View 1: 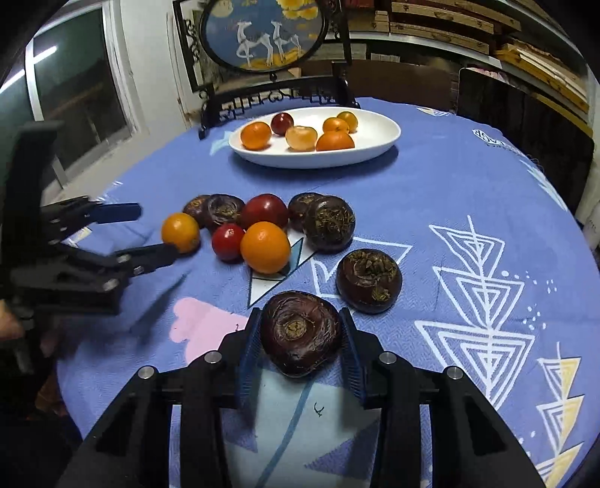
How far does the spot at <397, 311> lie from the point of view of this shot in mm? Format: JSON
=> {"value_mm": 139}
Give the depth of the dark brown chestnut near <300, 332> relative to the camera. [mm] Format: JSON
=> {"value_mm": 105}
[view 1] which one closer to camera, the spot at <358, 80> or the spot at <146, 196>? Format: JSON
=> {"value": "spot at <146, 196>"}
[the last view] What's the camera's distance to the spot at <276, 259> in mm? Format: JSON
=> {"value_mm": 156}
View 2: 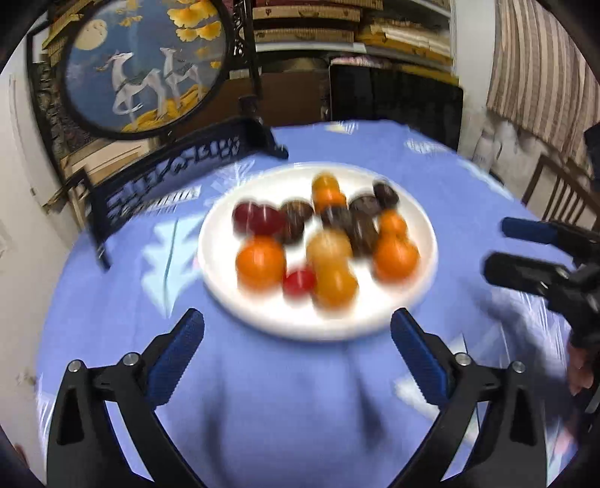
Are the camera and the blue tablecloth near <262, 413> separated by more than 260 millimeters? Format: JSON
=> {"value": false}
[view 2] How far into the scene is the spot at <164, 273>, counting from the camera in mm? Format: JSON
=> {"value_mm": 240}
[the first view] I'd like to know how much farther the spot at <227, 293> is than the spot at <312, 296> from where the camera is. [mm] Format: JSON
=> {"value_mm": 45}
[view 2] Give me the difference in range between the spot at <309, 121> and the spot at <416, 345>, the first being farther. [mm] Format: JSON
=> {"value_mm": 1005}
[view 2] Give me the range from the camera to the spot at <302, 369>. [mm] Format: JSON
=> {"value_mm": 167}
